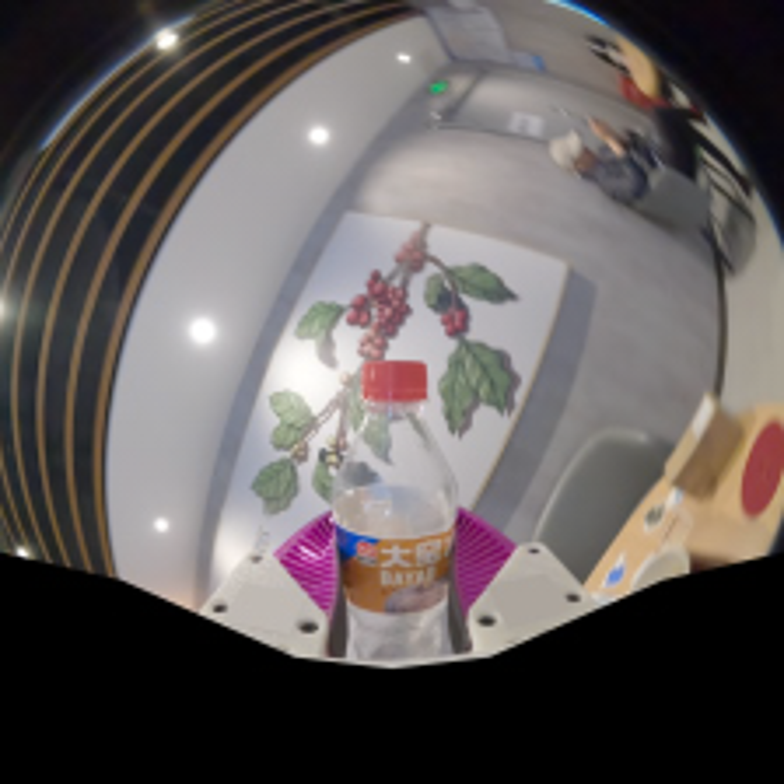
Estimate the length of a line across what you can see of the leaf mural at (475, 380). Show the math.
True span ≈ 26.3 cm
Opposite edges: (442, 394), (504, 368)
Span in the image = sqrt((504 - 442)^2 + (394 - 368)^2) = 67 px
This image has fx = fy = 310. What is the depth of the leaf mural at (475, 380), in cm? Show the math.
Depth = focal length * true span / span in the image = 310 * 26.3 / 67 = 121.7 cm
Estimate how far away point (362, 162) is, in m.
1.64
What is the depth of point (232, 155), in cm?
104.4
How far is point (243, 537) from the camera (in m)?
1.52
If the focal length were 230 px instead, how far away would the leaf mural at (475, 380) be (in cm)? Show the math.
Depth = focal length * true span / span in the image = 230 * 26.3 / 67 = 90.3 cm
